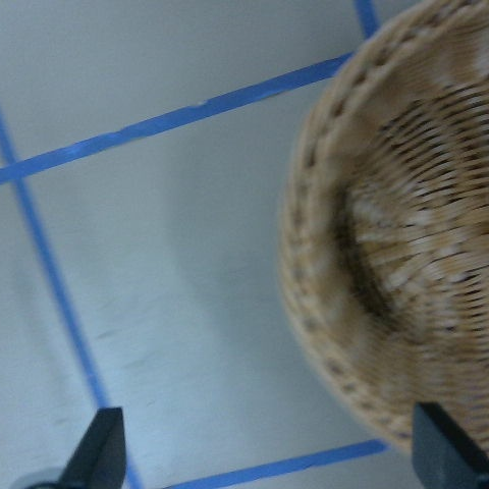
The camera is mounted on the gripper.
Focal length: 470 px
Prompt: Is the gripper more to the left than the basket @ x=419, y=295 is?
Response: yes

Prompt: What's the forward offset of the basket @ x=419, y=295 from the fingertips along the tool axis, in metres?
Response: roughly 0.119 metres

